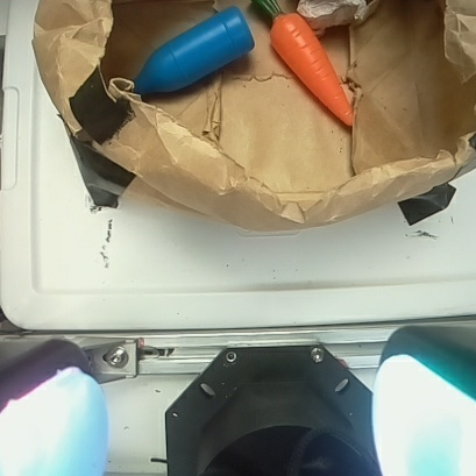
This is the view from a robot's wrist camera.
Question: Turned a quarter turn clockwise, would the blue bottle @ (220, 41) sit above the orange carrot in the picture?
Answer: yes

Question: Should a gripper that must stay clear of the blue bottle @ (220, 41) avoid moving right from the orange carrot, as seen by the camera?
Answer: no

